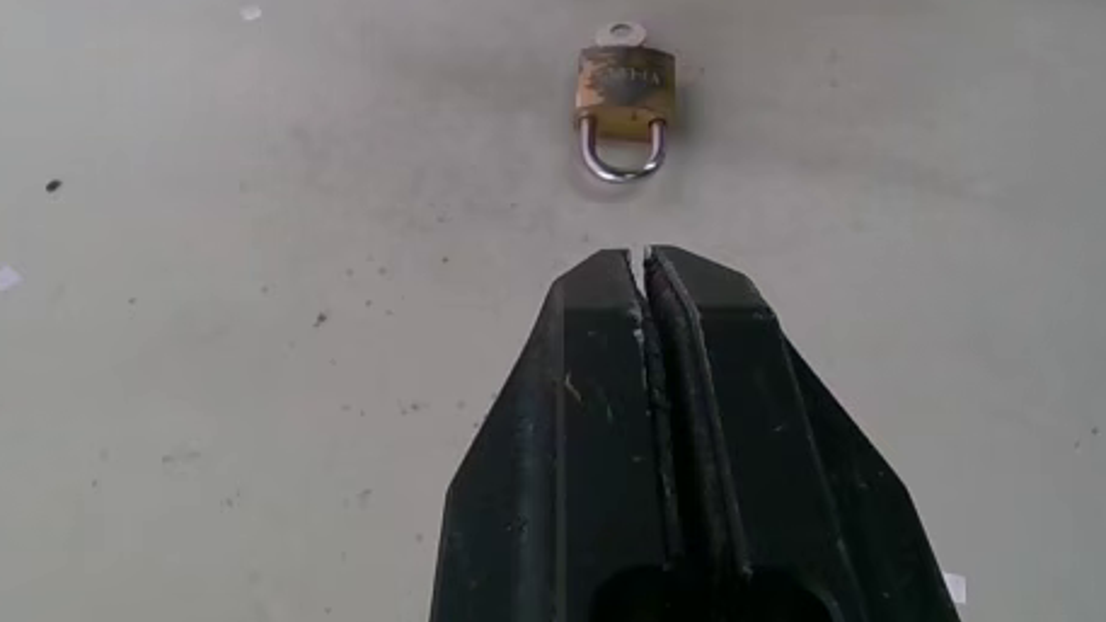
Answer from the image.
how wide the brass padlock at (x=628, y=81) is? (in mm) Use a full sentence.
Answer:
Measured across, the brass padlock at (x=628, y=81) comes to 22 millimeters.
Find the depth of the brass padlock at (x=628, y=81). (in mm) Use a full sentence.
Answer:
The brass padlock at (x=628, y=81) sits 224 millimeters from the camera.
